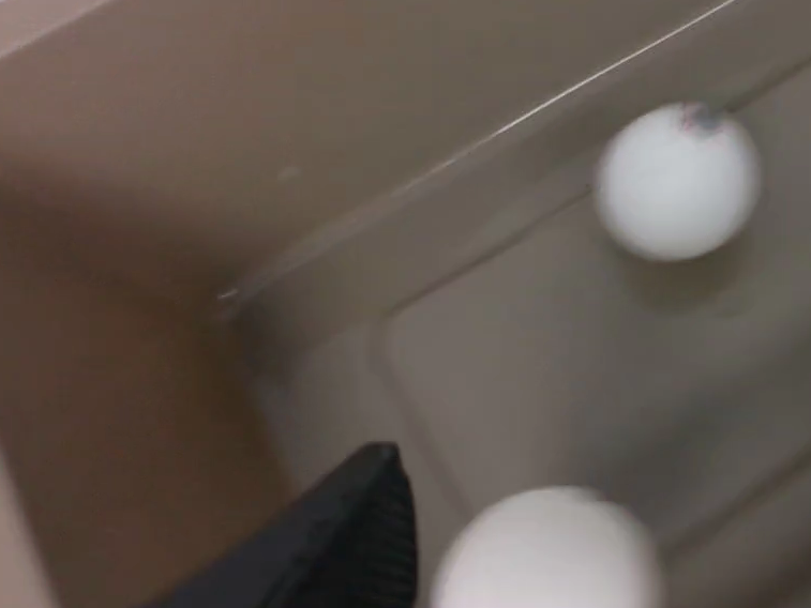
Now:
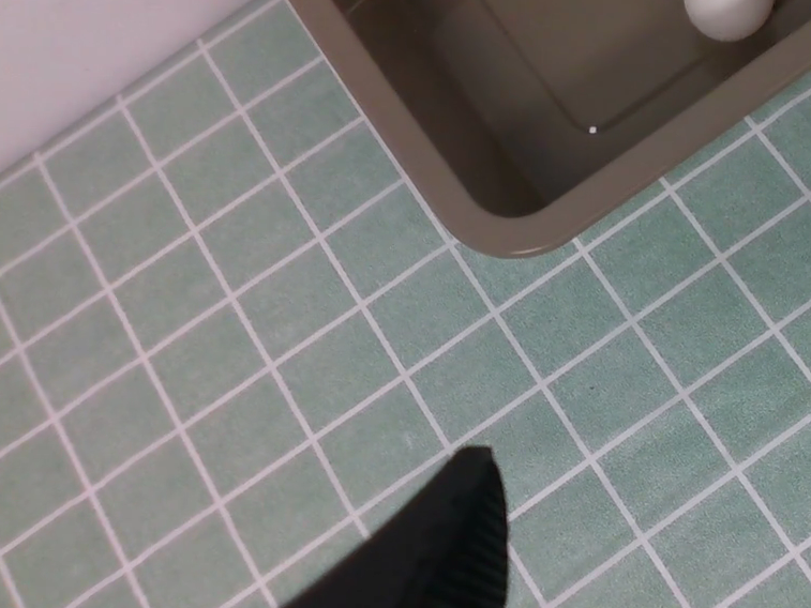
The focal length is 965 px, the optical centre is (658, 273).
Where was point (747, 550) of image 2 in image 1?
out of view
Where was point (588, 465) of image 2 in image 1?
out of view
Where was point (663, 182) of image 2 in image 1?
out of view
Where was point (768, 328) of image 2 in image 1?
out of view
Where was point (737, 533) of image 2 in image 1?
out of view
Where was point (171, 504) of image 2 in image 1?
out of view
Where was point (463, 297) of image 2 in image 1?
out of view
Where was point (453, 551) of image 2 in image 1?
on the gripper
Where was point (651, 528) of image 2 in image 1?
out of view
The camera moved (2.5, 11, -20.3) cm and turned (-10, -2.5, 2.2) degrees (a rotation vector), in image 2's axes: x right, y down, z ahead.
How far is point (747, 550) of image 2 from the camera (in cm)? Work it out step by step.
Same point in image 1: out of view, so can't triangulate
Depth by eye ≈ 39.0 cm
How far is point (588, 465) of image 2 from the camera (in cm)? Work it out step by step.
Same point in image 1: out of view, so can't triangulate
Depth by eye ≈ 40.6 cm
